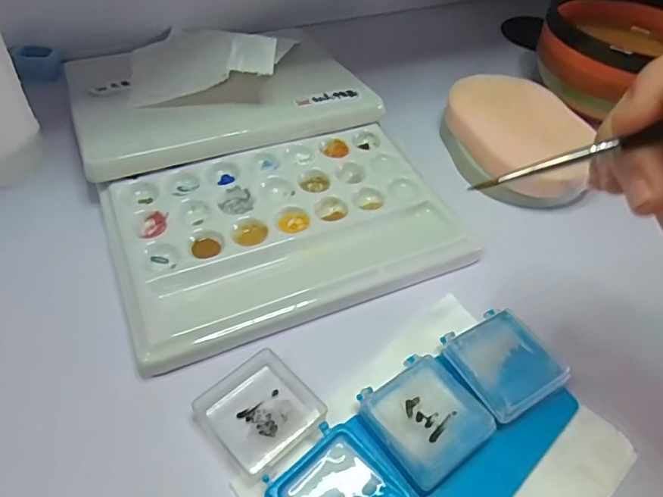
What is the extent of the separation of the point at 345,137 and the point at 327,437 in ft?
0.629

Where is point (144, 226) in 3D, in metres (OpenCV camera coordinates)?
(-0.099, -0.011, 0.274)

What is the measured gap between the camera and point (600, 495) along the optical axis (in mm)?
205

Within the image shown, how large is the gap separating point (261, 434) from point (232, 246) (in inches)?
3.84

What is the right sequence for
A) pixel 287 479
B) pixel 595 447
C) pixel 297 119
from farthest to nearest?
pixel 297 119 → pixel 595 447 → pixel 287 479

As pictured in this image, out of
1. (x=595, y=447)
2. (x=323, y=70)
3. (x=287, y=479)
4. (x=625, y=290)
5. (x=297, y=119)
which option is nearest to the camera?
(x=287, y=479)

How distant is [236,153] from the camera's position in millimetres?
309

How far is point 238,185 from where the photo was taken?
29.4cm

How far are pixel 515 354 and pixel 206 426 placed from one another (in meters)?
0.137

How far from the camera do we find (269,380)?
0.759ft

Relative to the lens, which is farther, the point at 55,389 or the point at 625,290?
the point at 55,389

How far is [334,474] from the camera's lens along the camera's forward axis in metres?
0.197

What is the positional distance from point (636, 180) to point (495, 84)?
0.224m

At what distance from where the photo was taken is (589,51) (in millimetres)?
348

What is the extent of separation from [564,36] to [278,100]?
202 millimetres

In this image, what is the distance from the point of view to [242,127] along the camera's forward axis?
0.317 m

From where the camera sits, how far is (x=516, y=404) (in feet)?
0.708

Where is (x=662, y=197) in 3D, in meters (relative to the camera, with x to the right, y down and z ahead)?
(0.092, -0.014, 0.145)

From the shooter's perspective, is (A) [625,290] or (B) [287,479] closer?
(B) [287,479]

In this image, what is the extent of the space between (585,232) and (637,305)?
0.044 metres

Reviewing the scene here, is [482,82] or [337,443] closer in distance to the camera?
[337,443]

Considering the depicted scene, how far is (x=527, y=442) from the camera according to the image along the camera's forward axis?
0.218 metres

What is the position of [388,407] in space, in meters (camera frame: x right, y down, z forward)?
(0.023, 0.064, 0.209)
